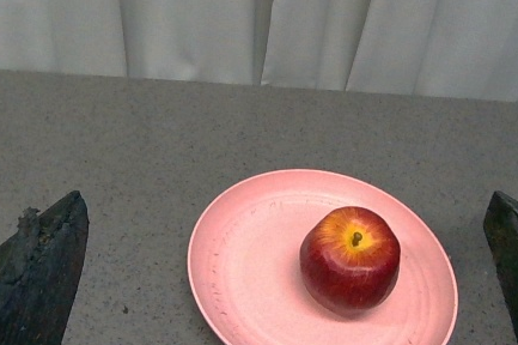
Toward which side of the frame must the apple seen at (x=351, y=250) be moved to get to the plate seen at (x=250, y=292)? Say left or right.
Left

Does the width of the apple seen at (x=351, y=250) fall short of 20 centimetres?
Yes

